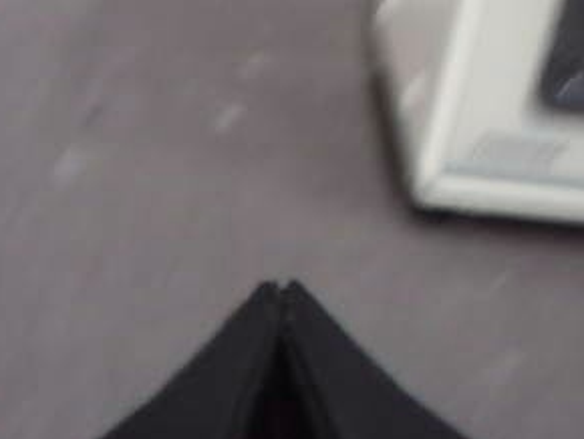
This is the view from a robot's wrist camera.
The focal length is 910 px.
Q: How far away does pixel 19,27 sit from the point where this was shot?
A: Depth: 59.2 centimetres.
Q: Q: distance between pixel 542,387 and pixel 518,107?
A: 12.1 centimetres or so.
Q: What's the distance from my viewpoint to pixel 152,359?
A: 34.9 centimetres from the camera.
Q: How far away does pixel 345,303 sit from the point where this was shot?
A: The camera is 39.5 centimetres from pixel 345,303.
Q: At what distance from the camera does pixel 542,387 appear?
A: Roughly 36.7 centimetres.
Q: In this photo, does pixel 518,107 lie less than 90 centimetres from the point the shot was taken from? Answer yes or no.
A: yes
